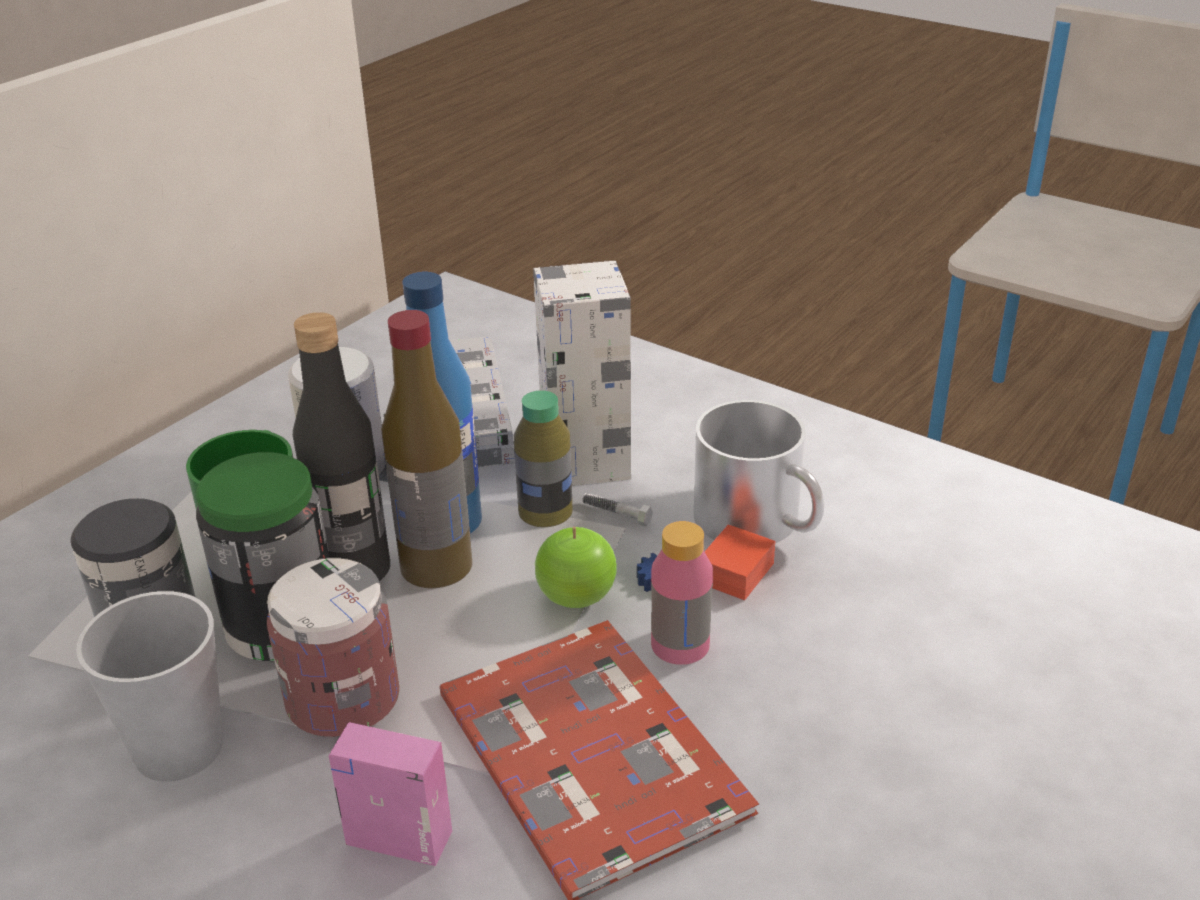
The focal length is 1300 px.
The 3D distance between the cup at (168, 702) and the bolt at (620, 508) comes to 42 centimetres.
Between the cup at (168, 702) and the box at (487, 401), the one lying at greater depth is the box.
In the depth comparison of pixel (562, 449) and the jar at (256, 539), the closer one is the jar at (256, 539).
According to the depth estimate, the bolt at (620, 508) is 112 centimetres from the camera.
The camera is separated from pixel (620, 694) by 94 centimetres.
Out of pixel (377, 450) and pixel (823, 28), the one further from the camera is pixel (823, 28).
